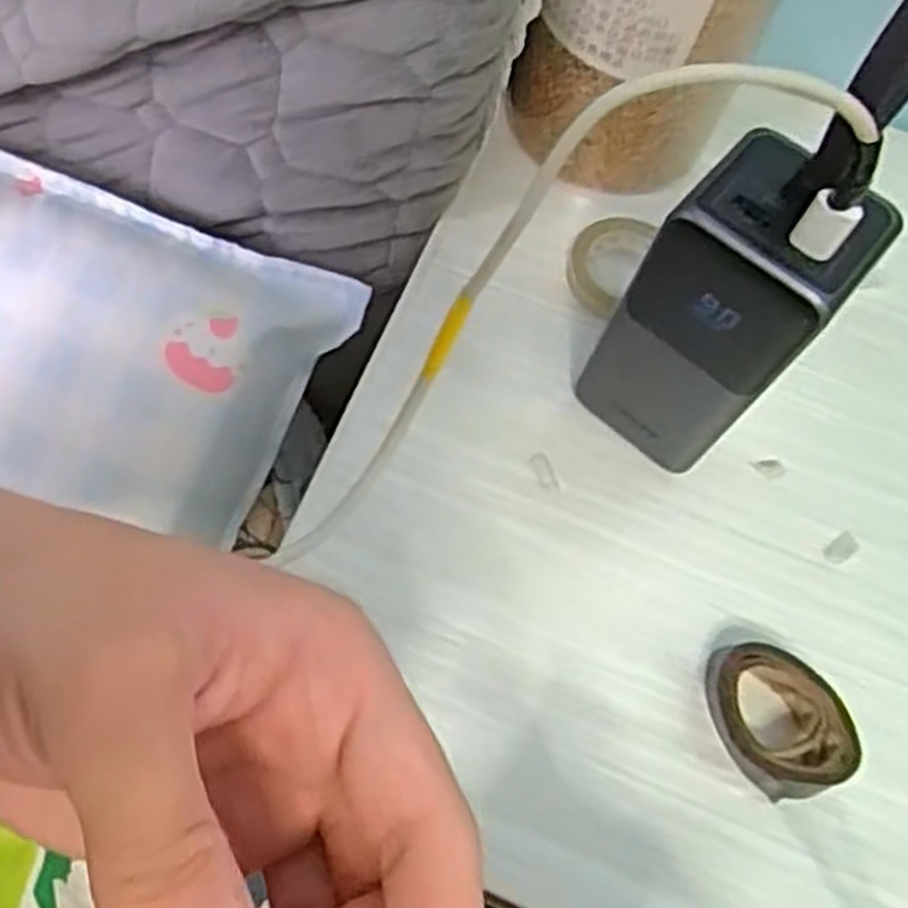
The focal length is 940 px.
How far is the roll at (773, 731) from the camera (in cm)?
32.0
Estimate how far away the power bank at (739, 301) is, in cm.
32.6
